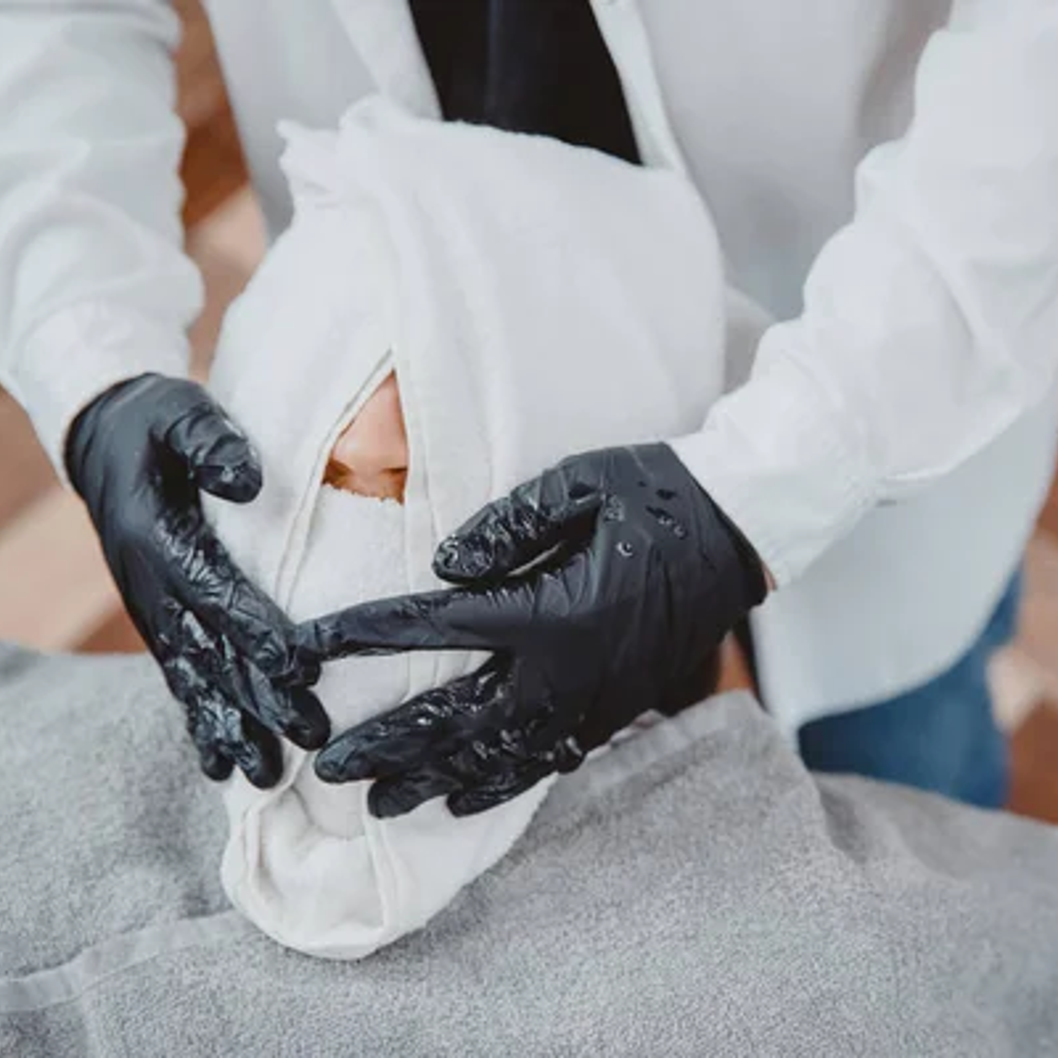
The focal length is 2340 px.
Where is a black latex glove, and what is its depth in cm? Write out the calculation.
Location: (548, 630)
Edge pixels: (326, 778), (718, 509)
Size in pixels = √((718 - 326)² + (778 - 509)²) = 475 px
Actual size ≈ 17.5 cm
Depth = focal length × actual size / size in pixels = 2340 × 17.5 / 475 = 86.2 cm
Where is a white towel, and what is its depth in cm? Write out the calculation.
Location: (485, 400)
Edge pixels: (286, 940), (525, 138)
Size in pixels = √((525 - 286)² + (940 - 138)²) = 837 px
Actual size ≈ 31.2 cm
Depth = focal length × actual size / size in pixels = 2340 × 31.2 / 837 = 87.2 cm
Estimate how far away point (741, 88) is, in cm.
95.5
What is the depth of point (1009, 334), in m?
0.91
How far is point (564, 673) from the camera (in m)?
0.86
